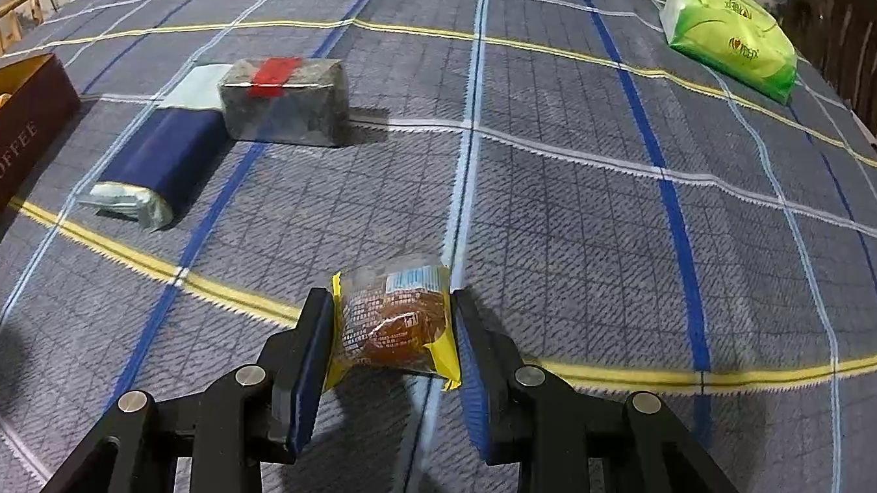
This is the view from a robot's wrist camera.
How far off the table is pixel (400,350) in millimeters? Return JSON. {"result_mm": 21}
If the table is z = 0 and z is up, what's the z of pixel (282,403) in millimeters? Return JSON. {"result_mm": 48}
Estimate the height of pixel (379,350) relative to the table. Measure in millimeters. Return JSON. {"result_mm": 21}
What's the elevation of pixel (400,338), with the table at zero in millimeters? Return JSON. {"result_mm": 24}
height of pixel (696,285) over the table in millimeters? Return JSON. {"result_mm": 0}
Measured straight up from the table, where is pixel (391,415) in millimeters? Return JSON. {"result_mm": 0}
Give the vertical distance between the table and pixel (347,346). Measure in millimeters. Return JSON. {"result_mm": 19}
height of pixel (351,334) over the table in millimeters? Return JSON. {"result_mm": 21}
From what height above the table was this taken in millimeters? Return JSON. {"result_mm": 126}
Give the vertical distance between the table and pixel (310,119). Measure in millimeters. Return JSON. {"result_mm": 17}
